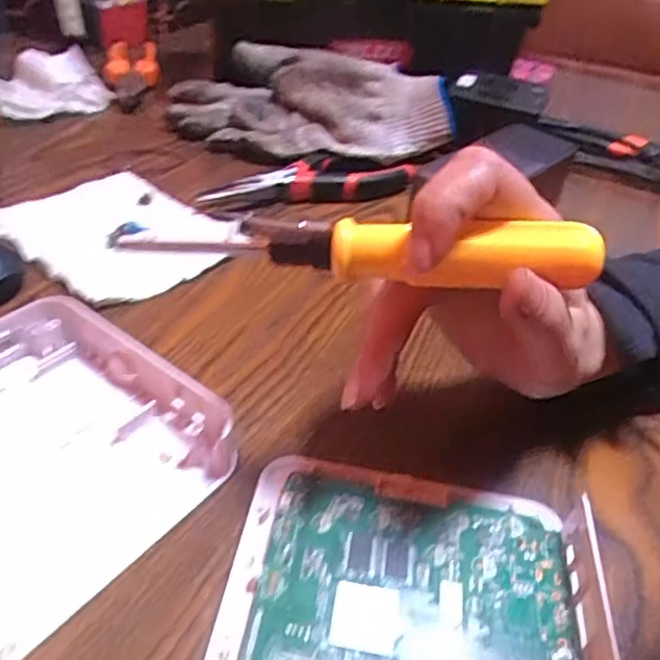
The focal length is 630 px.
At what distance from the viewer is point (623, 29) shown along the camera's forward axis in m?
1.05

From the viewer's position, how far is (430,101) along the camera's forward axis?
1.629 feet

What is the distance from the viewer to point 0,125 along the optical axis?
1.506 ft

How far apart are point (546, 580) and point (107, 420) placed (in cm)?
19.2

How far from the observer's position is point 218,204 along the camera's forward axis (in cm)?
41.1

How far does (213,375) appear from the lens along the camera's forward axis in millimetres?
300

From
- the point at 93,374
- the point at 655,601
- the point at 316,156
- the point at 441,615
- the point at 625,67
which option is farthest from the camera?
the point at 625,67

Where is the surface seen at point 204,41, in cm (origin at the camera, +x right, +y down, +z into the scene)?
(-11.8, -27.3, 59.3)

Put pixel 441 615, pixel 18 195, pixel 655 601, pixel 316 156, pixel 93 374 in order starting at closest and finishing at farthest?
pixel 441 615, pixel 655 601, pixel 93 374, pixel 18 195, pixel 316 156

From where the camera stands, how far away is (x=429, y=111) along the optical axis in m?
0.49

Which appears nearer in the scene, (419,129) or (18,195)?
(18,195)

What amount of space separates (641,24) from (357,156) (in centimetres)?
88.0

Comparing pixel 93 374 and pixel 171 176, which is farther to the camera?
pixel 171 176

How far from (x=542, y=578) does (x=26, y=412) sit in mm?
223

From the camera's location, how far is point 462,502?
24.6 cm

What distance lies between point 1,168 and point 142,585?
0.35 m

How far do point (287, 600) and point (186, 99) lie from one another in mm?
407

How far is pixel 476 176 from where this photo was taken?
0.611 feet

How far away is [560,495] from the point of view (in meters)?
0.26

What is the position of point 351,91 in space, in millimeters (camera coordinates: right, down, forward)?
(17, -190, 499)

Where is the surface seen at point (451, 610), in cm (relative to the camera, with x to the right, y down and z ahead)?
(4.0, 9.4, 20.9)

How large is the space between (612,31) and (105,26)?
0.84m

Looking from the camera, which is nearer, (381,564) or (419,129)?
(381,564)
